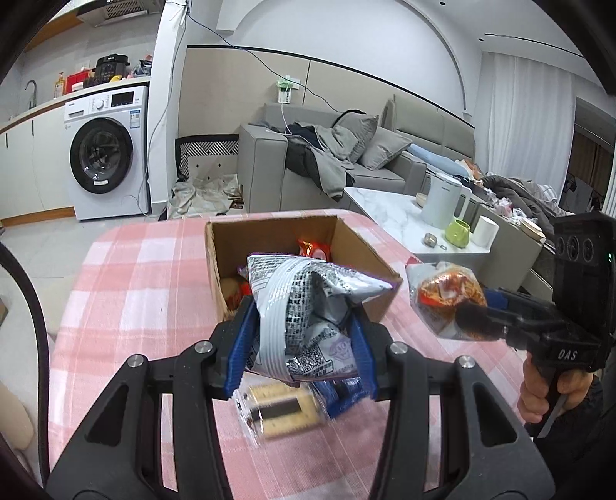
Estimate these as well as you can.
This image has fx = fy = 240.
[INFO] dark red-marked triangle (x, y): Not found.
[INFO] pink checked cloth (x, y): x=135, y=292
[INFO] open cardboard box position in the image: x=358, y=246
